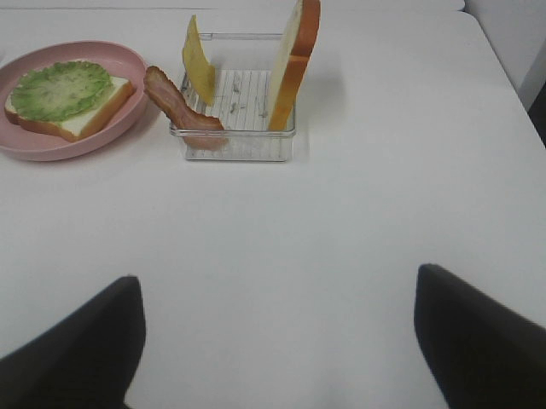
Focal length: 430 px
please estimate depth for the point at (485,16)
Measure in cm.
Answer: 62.9 cm.
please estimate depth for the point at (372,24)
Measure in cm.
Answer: 65.0 cm.
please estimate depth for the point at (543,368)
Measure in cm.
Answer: 7.0 cm.
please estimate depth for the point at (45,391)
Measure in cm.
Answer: 7.1 cm.
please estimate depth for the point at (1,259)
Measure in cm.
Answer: 40.3 cm.
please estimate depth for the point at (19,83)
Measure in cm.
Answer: 53.4 cm.
